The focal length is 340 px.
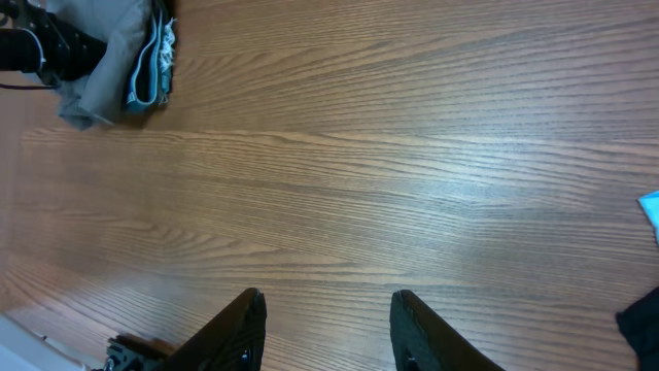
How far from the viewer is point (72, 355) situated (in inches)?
25.19

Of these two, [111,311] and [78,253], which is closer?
[111,311]

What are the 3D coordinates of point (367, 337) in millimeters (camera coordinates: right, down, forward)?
(50, 189, 411)

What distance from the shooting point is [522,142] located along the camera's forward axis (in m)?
0.356

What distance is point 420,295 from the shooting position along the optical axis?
0.389 metres

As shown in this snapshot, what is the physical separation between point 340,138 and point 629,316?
34.8cm

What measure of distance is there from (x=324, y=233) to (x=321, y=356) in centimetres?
15.9

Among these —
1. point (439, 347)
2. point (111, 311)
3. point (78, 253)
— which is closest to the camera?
point (439, 347)

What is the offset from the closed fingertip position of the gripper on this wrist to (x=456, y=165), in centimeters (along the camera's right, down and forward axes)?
(14.9, -5.6, 28.6)

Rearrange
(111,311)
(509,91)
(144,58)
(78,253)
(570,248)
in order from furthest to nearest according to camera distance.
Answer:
1. (78,253)
2. (111,311)
3. (144,58)
4. (509,91)
5. (570,248)

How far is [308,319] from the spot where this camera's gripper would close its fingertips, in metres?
0.380

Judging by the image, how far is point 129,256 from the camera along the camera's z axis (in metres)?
0.592

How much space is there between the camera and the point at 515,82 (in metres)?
0.362

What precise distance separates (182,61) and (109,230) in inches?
13.38

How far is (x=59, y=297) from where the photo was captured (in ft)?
2.193

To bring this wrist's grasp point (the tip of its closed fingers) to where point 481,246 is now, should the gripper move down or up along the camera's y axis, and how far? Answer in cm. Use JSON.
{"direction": "down", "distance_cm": 3.4}

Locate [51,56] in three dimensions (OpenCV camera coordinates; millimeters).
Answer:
(-408, -190, 491)

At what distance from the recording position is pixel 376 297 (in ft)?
1.344

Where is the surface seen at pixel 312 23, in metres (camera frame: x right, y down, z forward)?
(-0.020, -0.227, 0.469)

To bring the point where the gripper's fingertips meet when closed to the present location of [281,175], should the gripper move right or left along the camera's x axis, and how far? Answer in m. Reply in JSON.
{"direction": "left", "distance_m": 0.063}

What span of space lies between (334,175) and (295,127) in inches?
3.63

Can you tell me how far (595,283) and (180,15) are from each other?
2.284 ft

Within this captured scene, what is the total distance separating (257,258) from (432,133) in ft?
0.962

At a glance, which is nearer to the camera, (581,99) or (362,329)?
(581,99)

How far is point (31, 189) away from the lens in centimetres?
73.2

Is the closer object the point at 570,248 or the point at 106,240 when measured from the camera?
the point at 570,248

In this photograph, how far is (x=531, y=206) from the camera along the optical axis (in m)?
0.348
